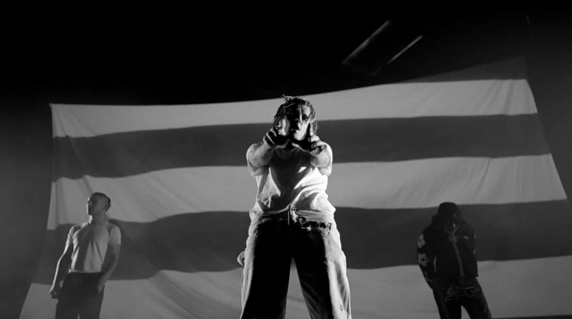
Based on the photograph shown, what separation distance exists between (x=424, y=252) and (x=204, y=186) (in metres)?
1.53

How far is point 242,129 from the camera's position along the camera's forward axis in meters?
3.45

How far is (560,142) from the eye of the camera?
3.17m

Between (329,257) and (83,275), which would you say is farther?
(83,275)

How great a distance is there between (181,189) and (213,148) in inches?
14.7

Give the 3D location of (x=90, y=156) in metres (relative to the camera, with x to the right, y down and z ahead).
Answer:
(-1.38, -0.02, 3.35)

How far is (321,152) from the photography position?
1.62 m

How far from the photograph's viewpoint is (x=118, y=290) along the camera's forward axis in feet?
10.1

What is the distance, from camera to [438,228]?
3043 mm

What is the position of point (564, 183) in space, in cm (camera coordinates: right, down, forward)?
(181, 16, 307)

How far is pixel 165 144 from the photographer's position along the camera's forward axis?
342 cm

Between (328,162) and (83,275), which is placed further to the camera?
(83,275)

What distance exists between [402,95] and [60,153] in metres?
2.48

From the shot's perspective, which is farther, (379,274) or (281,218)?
(379,274)

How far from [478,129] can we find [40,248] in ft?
10.1

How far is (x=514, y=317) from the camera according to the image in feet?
9.32

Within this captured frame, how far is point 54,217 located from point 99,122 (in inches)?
28.6

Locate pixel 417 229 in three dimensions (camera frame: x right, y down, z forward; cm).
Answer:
(86, 46, 311)

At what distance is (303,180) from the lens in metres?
1.63

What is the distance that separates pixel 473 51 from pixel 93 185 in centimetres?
285

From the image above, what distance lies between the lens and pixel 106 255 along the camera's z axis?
312 centimetres
